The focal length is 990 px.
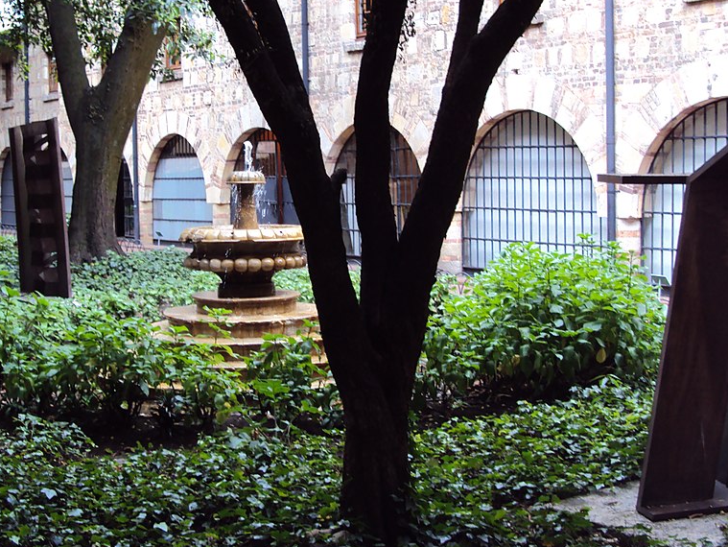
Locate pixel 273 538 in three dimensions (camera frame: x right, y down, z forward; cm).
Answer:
(-38, 110, 419)

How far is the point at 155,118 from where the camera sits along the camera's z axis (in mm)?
22215

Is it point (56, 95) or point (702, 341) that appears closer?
point (702, 341)

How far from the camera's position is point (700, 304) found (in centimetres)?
461

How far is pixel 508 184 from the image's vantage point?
618 inches

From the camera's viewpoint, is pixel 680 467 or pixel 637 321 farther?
pixel 637 321

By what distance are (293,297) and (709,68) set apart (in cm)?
705

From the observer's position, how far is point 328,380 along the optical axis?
730cm

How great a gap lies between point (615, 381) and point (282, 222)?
12.7m

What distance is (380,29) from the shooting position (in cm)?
403

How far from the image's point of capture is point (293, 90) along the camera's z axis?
4047mm

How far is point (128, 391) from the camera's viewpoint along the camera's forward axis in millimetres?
6231

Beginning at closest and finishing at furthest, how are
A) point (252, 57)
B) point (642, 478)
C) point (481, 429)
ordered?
point (252, 57)
point (642, 478)
point (481, 429)

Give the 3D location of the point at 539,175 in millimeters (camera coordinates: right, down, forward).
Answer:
(2677, -1508, 15311)

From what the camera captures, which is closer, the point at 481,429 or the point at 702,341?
the point at 702,341

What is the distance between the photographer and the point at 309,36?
1799cm

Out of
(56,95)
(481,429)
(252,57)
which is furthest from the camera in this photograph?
(56,95)

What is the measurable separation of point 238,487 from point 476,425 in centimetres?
205

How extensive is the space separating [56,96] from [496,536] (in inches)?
932

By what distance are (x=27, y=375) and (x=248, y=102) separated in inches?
543

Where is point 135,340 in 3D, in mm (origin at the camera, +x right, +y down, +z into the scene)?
(-1483, 433, 6419)

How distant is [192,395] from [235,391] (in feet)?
0.90

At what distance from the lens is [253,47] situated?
3.90 m
